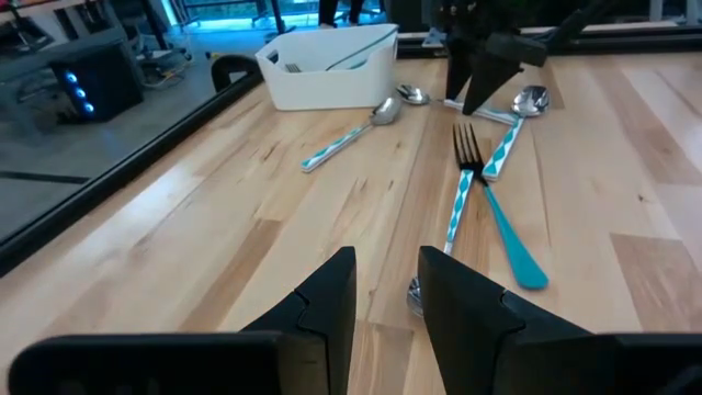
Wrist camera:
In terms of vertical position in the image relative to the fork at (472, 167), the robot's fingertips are further down.
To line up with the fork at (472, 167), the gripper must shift right.
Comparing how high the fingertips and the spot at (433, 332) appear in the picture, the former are higher.
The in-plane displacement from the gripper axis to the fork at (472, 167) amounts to 106mm right and 34mm down.
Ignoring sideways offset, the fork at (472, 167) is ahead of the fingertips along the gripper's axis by 249mm.
